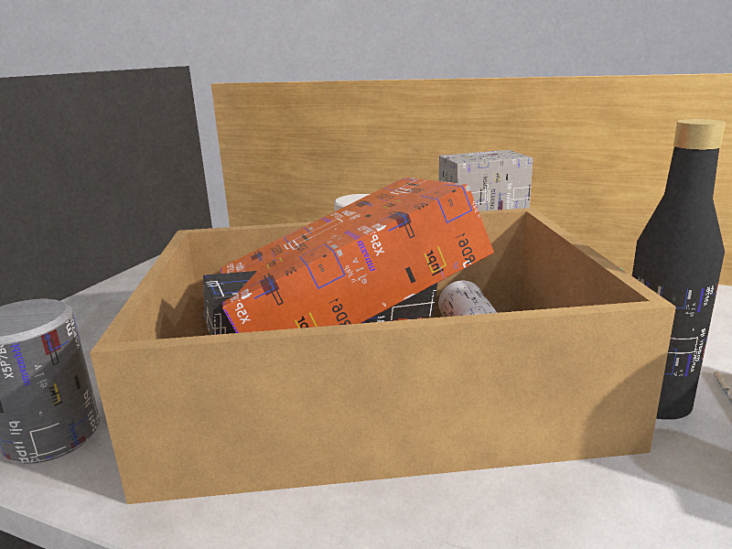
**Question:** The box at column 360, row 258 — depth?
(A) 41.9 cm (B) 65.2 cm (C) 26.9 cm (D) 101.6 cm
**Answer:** A

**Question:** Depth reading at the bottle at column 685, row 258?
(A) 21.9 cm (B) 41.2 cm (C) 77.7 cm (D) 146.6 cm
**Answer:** B

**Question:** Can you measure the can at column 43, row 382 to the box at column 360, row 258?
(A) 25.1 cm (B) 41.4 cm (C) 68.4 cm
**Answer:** A

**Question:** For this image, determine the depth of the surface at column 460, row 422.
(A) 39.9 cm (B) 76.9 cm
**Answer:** A

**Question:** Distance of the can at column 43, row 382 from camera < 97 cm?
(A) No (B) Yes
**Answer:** B

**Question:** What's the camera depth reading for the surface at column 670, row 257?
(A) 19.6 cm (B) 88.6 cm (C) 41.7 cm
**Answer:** C

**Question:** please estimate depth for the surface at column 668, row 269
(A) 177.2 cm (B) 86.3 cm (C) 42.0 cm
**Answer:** C

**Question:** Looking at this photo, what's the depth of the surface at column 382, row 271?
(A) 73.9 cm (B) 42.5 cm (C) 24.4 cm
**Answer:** B

